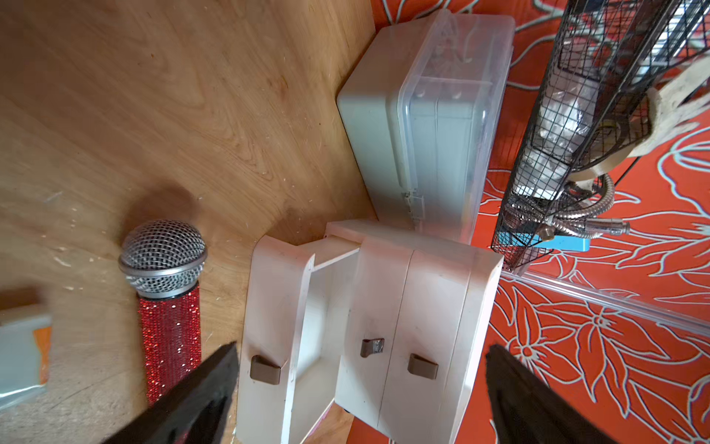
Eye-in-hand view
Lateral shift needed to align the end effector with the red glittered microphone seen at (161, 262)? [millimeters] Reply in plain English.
The side offset from the fingertips to the red glittered microphone seen at (161, 262) works out to 139 mm left.

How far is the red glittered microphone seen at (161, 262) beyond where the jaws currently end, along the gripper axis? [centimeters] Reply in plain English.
In the gripper's forward direction, the gap from the tips to the red glittered microphone seen at (161, 262) measures 8.0 cm.

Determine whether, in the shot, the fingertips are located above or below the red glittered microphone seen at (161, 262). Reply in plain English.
The fingertips appear below the red glittered microphone seen at (161, 262) in the shot.

